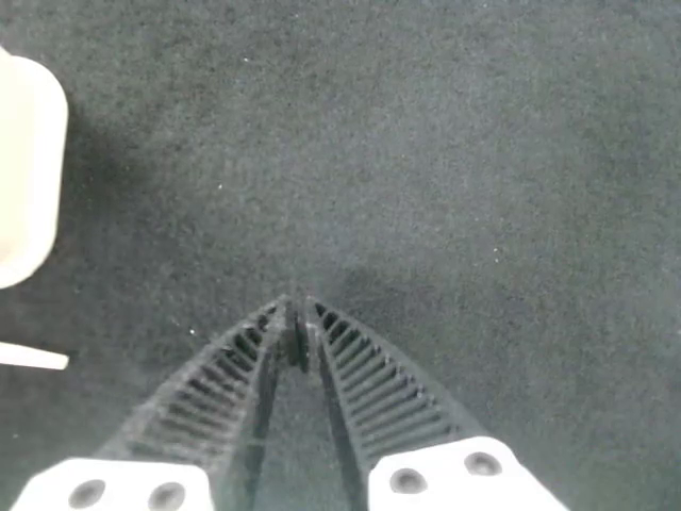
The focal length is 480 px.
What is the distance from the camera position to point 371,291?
145mm

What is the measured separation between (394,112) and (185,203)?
0.071 metres

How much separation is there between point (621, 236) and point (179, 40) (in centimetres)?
15.1

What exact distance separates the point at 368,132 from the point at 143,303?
8.5 centimetres

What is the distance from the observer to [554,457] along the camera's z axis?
0.141m

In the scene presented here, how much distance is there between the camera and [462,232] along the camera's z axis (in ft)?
0.487

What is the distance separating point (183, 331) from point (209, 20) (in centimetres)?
9.8

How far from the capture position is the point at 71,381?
0.137 meters

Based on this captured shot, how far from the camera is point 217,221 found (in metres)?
0.145

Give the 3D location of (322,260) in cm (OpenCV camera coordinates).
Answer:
(-0.4, 0.3, 14.5)

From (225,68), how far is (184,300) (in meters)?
0.073

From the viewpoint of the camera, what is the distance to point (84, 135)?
0.483ft

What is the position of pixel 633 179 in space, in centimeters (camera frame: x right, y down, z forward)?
(9.4, -2.2, 15.3)

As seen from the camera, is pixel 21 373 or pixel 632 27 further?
pixel 632 27

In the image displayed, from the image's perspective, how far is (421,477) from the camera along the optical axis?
0.247ft

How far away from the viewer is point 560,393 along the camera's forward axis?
5.64 inches

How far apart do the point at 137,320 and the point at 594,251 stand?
139 millimetres

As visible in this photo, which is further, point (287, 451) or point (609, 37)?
point (609, 37)

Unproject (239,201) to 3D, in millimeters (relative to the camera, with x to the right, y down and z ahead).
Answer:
(-29, -14, 147)

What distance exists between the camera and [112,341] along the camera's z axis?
0.139 meters

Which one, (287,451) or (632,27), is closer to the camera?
(287,451)
